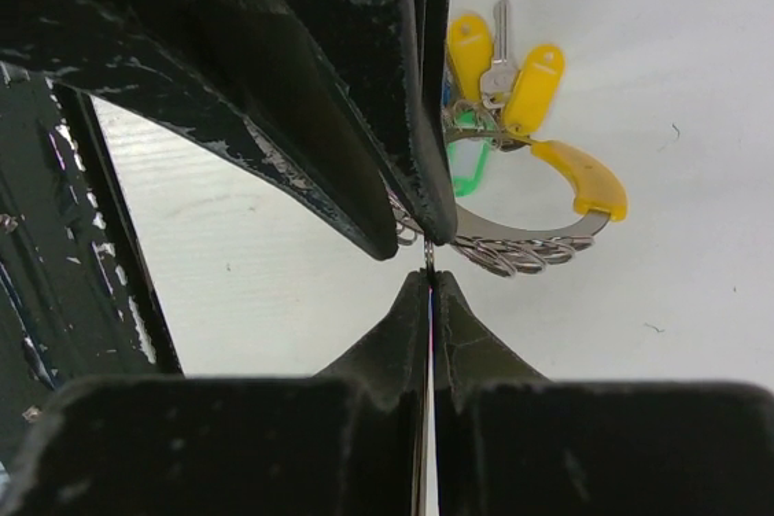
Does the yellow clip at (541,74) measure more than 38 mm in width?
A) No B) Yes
A
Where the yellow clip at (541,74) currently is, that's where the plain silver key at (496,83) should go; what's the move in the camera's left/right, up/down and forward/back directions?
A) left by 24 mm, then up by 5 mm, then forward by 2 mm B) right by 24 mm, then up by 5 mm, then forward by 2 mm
B
